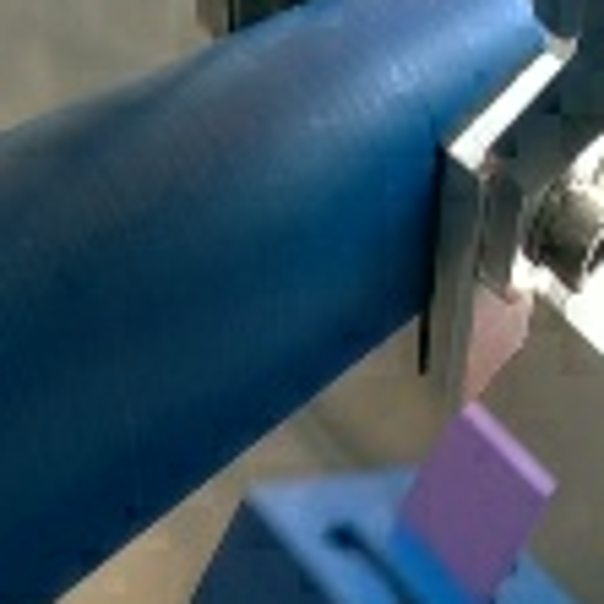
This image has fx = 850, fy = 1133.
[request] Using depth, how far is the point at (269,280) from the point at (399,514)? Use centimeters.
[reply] 31.1cm
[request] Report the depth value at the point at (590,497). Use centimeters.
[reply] 51.8cm
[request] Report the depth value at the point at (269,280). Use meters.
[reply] 0.101m
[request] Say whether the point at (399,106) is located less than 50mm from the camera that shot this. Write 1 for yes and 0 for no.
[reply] 0
